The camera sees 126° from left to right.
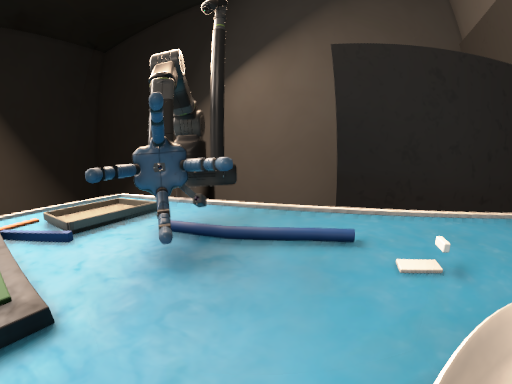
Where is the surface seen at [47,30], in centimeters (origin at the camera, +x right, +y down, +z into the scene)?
(-221.8, -171.8, 132.2)

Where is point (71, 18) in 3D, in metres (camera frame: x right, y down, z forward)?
(-1.831, -1.722, 1.325)

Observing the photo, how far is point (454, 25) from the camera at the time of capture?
94.4 centimetres

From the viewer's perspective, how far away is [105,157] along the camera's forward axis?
234.9cm

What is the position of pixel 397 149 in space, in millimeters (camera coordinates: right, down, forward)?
(485, -146, 690)

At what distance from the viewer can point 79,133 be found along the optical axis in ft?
7.041

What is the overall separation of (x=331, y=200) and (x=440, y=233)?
1.161 m

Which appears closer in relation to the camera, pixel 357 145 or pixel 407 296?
pixel 407 296

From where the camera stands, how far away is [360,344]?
13.2cm

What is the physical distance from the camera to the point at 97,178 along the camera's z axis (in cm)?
23.6

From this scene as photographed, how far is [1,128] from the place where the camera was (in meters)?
1.212

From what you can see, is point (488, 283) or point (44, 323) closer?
point (44, 323)

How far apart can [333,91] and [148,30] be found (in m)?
2.073

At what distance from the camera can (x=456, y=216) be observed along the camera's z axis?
43.7 centimetres

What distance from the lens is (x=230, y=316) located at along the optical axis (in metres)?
0.177

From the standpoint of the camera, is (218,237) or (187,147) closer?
(218,237)

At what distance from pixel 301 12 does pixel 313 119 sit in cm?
87.6

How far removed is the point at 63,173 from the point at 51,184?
19.9 cm

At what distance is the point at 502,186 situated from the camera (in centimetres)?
52.8

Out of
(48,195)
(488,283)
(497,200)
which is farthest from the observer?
(48,195)

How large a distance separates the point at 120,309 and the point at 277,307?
144mm

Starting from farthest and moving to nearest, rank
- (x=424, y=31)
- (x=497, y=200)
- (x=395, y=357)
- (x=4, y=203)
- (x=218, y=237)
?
(x=4, y=203)
(x=424, y=31)
(x=497, y=200)
(x=218, y=237)
(x=395, y=357)

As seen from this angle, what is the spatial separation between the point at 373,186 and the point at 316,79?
3.323 feet
